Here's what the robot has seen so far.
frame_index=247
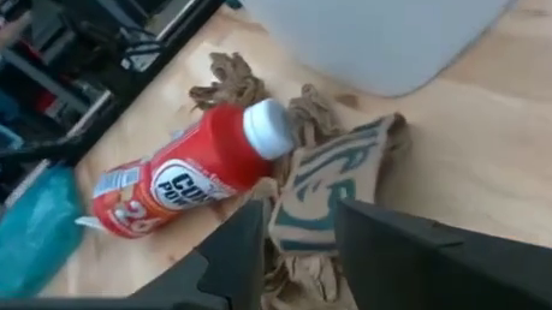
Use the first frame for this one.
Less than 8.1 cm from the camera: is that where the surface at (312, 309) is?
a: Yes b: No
b
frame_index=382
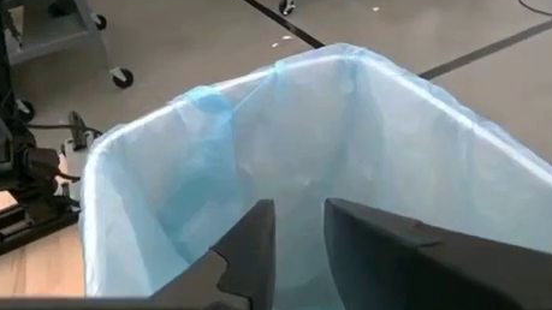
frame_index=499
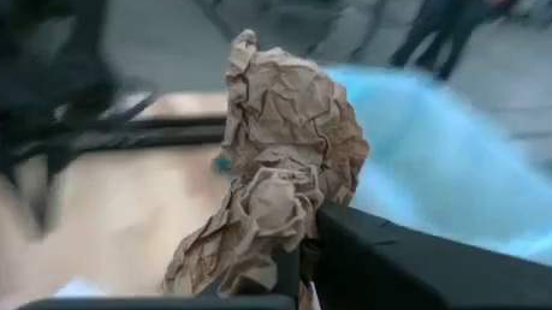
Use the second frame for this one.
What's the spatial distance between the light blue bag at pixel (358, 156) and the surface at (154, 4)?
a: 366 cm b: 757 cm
a
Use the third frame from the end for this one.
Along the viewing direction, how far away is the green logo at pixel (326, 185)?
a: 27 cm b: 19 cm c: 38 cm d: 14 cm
b
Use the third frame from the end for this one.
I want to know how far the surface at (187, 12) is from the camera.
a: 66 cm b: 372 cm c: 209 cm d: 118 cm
a
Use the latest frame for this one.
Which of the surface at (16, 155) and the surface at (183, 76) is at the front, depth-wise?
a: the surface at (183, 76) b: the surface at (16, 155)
b
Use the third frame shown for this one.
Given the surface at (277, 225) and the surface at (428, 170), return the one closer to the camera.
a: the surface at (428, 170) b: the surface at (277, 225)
b
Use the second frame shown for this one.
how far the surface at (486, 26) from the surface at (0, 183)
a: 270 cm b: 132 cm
a
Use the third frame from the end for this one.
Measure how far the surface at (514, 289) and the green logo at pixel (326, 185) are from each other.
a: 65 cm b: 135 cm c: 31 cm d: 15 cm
d
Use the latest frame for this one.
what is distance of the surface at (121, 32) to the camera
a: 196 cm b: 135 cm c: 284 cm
c
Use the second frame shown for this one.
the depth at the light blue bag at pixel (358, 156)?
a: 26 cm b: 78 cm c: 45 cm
a
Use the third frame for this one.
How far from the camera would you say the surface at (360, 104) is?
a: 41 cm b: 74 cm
a
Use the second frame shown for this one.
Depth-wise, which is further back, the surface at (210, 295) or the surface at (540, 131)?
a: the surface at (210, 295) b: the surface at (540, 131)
b
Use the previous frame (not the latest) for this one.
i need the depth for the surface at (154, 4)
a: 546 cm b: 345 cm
b
